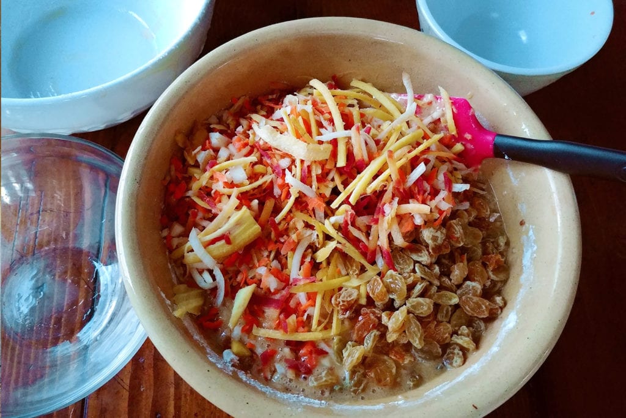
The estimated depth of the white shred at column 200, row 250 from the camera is 36.7 cm.
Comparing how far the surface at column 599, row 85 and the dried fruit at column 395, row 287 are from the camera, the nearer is the dried fruit at column 395, row 287.
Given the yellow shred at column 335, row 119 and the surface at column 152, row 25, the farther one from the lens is the surface at column 152, row 25.
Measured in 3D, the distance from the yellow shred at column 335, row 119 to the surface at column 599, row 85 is 21.3 cm.
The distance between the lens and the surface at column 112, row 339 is 39.0 cm.
